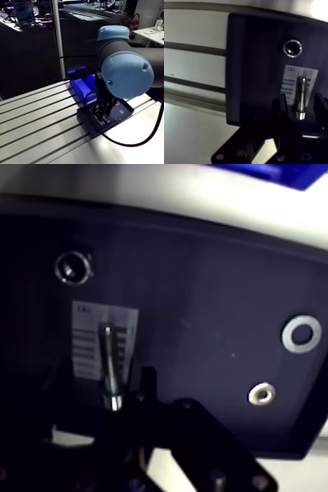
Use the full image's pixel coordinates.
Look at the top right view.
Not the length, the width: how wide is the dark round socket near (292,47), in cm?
1.8 cm.

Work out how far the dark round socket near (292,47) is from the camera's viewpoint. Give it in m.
0.157 m.

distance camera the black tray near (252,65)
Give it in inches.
7.0 in.

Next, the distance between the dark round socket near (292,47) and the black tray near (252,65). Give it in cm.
4.8 cm.

